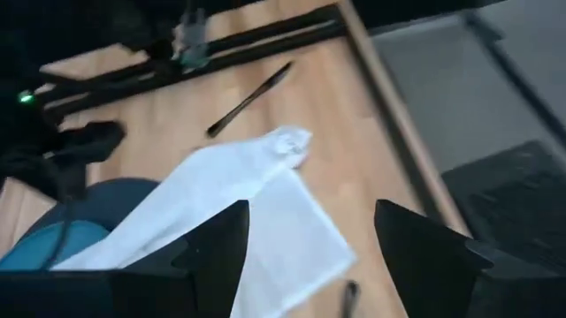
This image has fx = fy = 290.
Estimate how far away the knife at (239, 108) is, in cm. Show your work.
True size ~ 21.5 cm
Endpoints: (208, 135), (291, 65)
Size in pixels = sqrt((291 - 208)**2 + (135 - 65)**2) = 109 px
Depth = focal length * true size / size in pixels = 290 * 21.5 / 109 = 57.2 cm
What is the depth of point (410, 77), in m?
1.47
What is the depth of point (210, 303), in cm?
6.7
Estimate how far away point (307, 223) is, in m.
0.42
